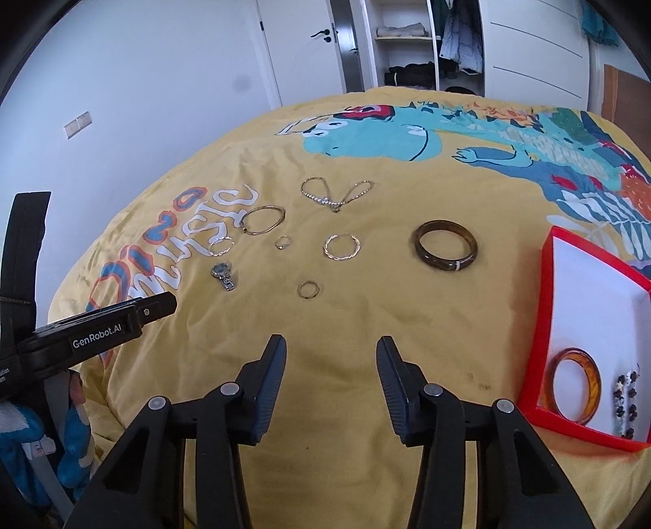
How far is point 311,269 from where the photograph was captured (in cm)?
26.6

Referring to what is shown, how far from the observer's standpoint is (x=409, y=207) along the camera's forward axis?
306 millimetres

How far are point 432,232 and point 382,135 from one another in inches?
13.97

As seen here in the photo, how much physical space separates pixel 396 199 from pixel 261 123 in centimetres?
77.6

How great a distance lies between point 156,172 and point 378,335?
5.542ft

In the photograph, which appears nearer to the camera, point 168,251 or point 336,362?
point 336,362

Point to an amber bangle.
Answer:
(574, 385)

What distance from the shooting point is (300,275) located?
0.263 m

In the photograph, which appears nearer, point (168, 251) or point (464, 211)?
point (464, 211)

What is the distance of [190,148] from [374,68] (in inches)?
52.10

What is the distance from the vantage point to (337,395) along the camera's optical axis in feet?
0.567

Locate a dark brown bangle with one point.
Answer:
[445,245]

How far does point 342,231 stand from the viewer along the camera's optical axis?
299 millimetres

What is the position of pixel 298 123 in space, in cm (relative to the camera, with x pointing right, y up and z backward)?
(-10.4, 49.4, -69.1)

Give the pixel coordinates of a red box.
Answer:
(553,309)

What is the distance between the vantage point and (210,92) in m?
1.350

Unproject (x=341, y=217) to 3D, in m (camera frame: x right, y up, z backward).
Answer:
(0.014, 0.077, -0.316)

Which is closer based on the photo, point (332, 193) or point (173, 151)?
point (332, 193)

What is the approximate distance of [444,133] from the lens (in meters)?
0.472

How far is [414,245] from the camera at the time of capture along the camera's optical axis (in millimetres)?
263

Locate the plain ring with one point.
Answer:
(307,290)
